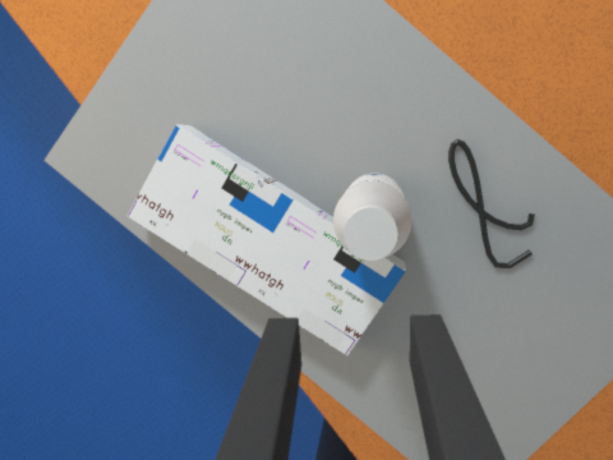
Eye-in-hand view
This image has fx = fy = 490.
(1) I need to know: is the box located at (262, 238) nearer the camera than the bottle located at (370, 221) is?
[A] No
[B] Yes
Solution: A
(2) Please tell me the depth of the spot at (42, 147) as seen from the camera.
[A] 2.689 metres
[B] 1.240 metres
Solution: B
(3) please estimate depth for the spot at (406, 70)
[A] 0.234 metres
[B] 0.404 metres
[C] 0.136 metres
[D] 0.079 metres
Solution: B
(4) The spot at (44, 46) or the spot at (216, 414), which one's closer?
[A] the spot at (216, 414)
[B] the spot at (44, 46)
Solution: B
(5) distance the box located at (262, 238) and the spot at (44, 46)
[A] 0.260 metres
[B] 0.159 metres
Solution: A
